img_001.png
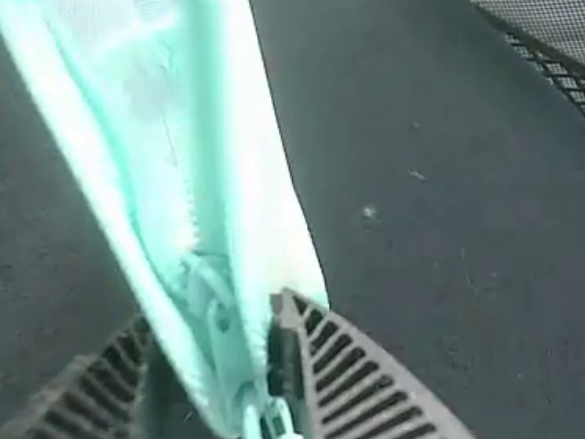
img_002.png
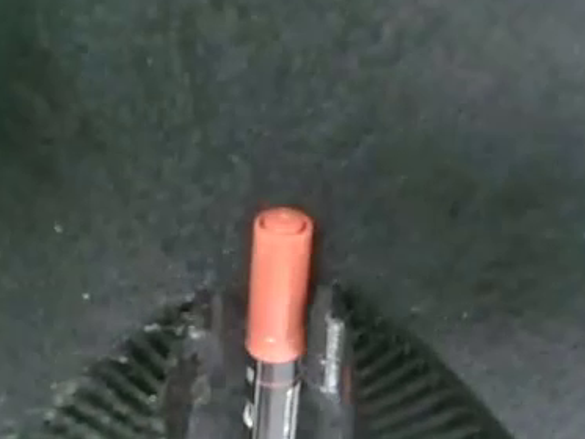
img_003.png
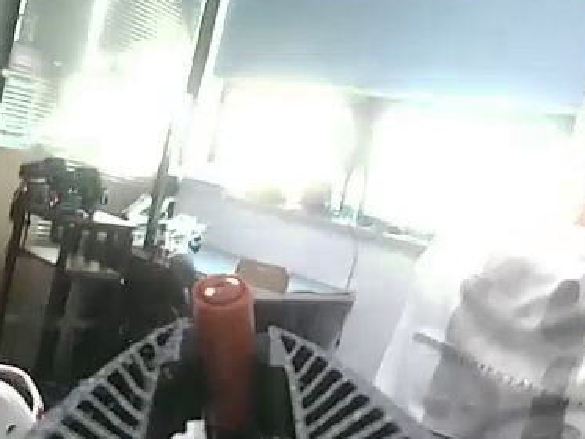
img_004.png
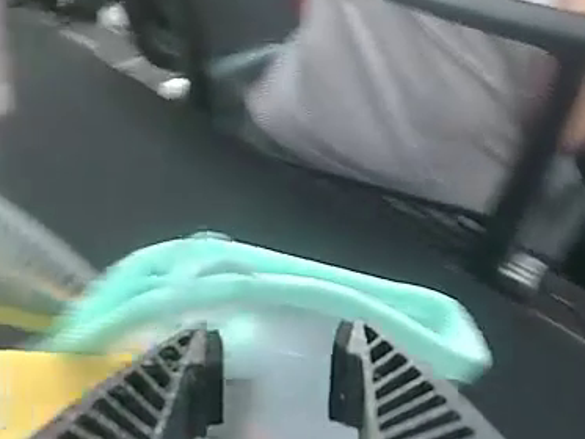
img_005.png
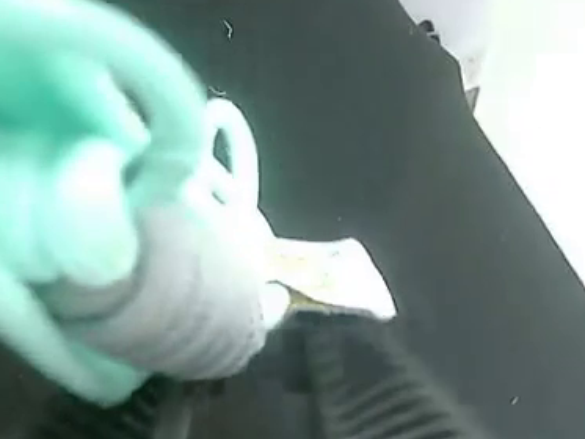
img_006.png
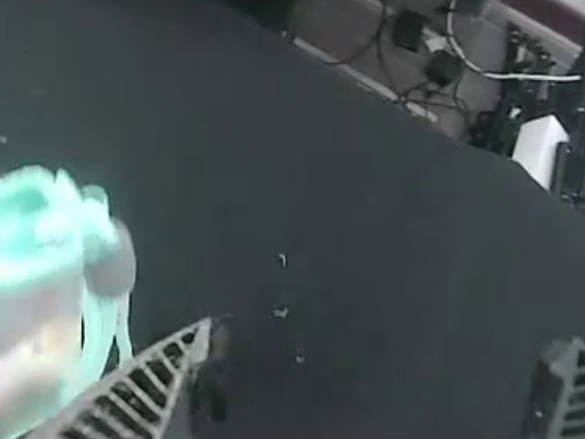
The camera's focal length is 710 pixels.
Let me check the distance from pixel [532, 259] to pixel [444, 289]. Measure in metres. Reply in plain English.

Close to 0.073 meters.

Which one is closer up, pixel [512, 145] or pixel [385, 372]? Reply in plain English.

That would be pixel [385, 372].

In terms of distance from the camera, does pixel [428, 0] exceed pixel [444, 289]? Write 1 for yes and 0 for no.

1

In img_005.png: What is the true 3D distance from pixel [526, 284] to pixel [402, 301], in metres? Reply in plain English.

That's roughly 0.135 meters.

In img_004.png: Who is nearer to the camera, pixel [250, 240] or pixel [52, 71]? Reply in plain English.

Pixel [250, 240], I think.

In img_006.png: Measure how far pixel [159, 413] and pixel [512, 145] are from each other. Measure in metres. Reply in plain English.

About 1.276 meters, straight-line.

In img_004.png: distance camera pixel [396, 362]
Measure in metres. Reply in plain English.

Depth: 0.118 meters.

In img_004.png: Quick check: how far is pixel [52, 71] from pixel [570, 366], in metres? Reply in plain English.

Approximately 0.478 meters.

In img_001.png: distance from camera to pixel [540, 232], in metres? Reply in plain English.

I'd say 0.372 meters.

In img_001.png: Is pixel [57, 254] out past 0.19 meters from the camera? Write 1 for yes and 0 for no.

1

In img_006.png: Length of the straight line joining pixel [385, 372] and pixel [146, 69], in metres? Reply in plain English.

Roughly 0.248 meters in a straight line.

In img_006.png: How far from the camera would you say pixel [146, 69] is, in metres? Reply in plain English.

The depth is 0.471 meters.

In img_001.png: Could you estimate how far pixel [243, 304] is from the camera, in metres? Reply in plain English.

It's roughly 0.125 meters from the lens.

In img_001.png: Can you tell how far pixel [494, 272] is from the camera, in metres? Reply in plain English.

It's 0.346 meters away.

